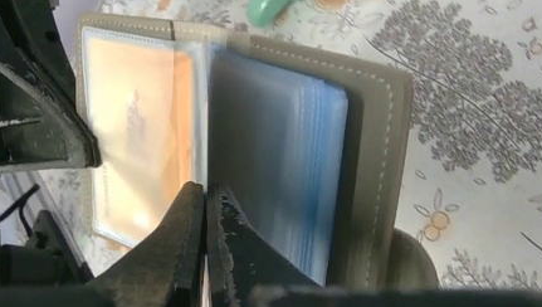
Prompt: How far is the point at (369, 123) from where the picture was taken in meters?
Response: 0.133 m

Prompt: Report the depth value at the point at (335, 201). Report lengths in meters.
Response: 0.143 m

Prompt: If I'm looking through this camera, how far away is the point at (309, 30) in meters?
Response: 0.398 m

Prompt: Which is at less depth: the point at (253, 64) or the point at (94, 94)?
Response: the point at (253, 64)

